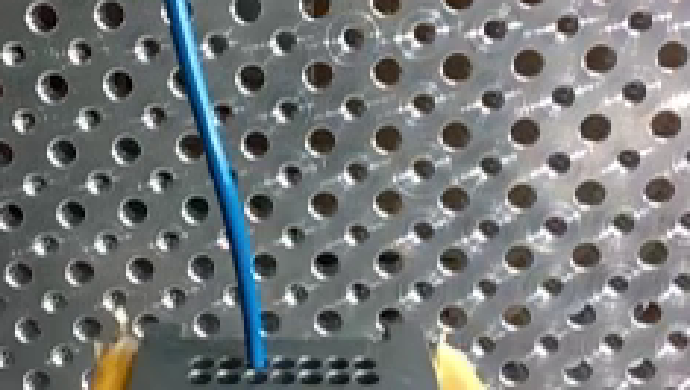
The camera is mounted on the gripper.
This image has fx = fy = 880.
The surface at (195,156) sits 27.3 cm from the camera.
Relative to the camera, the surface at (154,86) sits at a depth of 26.3 cm.
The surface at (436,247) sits 28.0 cm from the camera.
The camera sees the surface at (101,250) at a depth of 27.8 cm.
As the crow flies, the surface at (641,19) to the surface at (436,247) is 8.8 cm.
